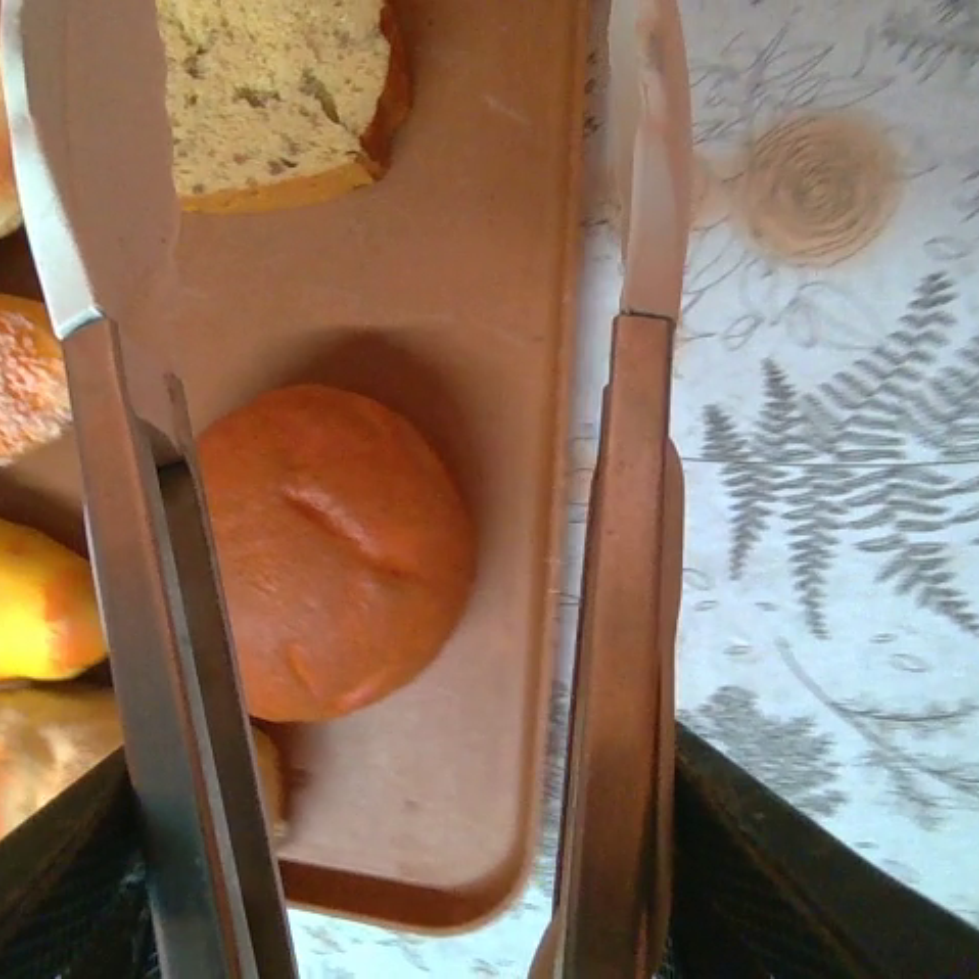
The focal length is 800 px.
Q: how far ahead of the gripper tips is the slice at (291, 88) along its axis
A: about 17.0 cm
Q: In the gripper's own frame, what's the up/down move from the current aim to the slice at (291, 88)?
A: up: 7.3 cm
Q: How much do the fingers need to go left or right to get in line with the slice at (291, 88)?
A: left: 3.0 cm
